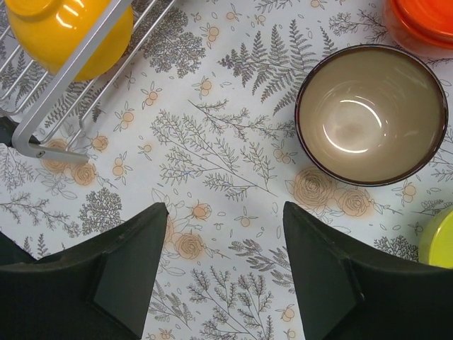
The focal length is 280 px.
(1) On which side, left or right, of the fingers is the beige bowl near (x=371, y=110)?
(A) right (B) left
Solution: A
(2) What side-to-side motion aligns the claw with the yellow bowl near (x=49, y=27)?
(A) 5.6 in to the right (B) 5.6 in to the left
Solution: B
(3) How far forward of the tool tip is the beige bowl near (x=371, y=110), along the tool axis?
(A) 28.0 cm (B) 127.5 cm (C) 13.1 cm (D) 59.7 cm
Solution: C
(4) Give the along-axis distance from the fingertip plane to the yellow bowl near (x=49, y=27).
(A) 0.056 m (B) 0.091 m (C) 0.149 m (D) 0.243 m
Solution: C
